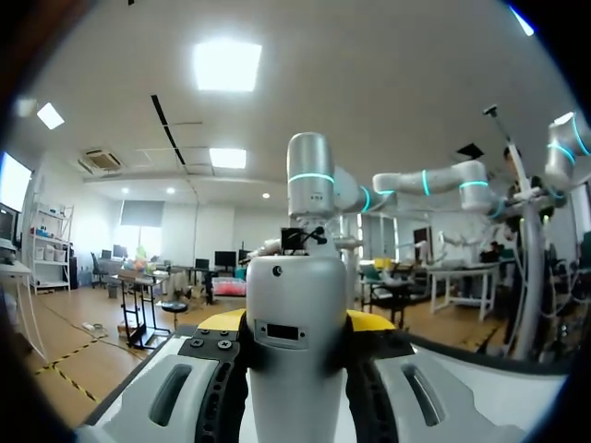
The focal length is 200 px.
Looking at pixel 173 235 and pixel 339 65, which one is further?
pixel 173 235

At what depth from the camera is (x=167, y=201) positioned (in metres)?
4.242

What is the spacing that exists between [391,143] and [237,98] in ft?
7.227

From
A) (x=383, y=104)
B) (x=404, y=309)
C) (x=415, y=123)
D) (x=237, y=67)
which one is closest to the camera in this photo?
(x=237, y=67)

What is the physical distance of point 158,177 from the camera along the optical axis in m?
3.125

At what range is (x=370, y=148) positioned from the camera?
8.883 ft

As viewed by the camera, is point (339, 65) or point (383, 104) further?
point (383, 104)

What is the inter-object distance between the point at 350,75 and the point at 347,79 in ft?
0.218

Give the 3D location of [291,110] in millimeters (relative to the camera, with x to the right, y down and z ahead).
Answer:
(-104, -1378, 1983)

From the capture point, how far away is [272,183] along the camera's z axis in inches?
154.57

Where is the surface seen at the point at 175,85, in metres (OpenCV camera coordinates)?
(-1.279, -1.474, 1.291)

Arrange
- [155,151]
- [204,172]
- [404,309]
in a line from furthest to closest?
[204,172], [404,309], [155,151]

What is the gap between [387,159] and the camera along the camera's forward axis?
2.967m

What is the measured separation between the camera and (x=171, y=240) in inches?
163.19

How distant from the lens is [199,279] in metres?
4.168

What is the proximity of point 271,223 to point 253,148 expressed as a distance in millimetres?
2648

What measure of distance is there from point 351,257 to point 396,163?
206.5cm

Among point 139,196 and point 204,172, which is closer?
point 204,172

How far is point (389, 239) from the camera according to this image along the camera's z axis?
4.818 m

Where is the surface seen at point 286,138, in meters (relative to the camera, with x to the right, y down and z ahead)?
(-0.192, -1.272, 2.570)

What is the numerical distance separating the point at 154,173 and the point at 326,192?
4226 mm

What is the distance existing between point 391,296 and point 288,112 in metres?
2.655

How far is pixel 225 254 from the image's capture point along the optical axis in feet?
14.176
